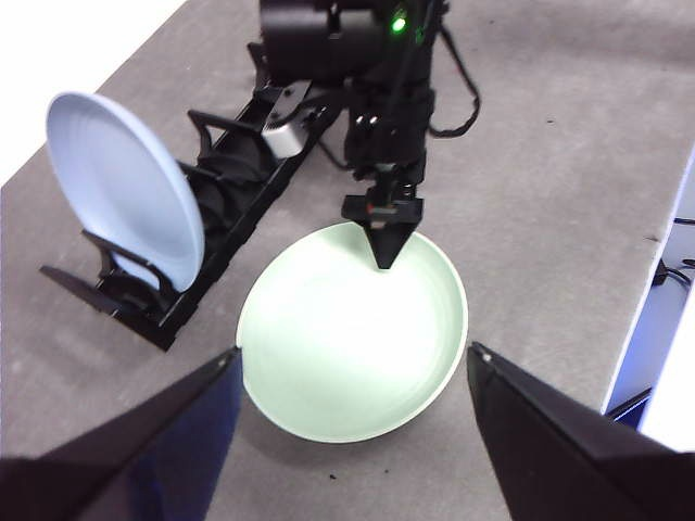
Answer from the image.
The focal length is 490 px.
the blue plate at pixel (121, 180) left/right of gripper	left
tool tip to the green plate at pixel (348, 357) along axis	0.26 m
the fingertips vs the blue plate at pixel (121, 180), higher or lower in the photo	lower
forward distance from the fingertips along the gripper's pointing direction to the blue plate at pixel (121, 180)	0.36 m
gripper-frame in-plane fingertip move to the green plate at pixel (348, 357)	left by 0.01 m, down by 0.16 m
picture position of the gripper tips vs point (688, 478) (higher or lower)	higher
